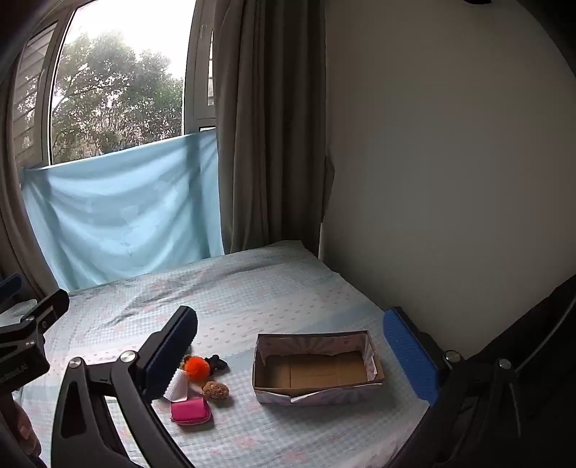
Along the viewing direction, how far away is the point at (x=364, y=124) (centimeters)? 71.1 cm.
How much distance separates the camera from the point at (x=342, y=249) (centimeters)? 107.3 cm.
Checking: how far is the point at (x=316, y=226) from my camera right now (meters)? 1.187 m.
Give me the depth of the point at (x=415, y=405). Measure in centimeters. 36.8 cm.
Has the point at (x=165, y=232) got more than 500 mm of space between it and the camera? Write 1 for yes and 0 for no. 1
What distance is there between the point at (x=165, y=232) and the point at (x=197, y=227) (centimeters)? 18.8 cm.
